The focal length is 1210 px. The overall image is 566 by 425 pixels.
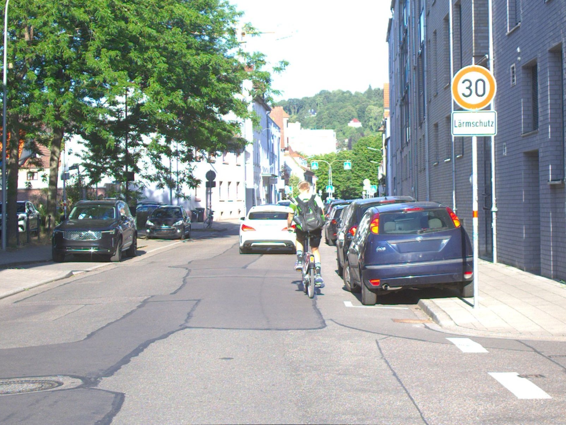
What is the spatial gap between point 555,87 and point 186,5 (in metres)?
23.0

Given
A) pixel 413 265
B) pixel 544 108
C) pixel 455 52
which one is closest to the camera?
pixel 413 265

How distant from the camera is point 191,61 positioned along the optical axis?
4292 cm

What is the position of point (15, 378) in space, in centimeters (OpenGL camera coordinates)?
(-223, -137, -1007)

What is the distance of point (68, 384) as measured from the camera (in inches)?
369

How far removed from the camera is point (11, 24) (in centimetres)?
3898

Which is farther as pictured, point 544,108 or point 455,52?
point 455,52

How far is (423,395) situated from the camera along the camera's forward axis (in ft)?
29.6

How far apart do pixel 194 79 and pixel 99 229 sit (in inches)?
497

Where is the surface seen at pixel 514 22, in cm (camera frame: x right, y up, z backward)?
(478, 390, -2508)

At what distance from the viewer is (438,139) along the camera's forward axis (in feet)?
135

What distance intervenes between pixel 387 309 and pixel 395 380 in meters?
7.43

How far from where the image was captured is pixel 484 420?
802cm

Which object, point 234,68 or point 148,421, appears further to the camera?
point 234,68

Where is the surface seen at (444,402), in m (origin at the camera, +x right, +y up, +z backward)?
(1.16, -1.36, -8.74)

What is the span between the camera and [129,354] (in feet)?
37.5

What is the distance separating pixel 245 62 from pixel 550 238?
25.1 meters

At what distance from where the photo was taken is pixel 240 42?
4728 cm

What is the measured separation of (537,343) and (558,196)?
821 centimetres

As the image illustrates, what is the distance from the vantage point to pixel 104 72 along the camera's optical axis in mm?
45537

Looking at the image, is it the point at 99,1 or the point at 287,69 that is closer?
the point at 99,1

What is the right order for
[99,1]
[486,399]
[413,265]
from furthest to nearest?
[99,1], [413,265], [486,399]

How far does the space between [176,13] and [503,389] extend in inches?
1247
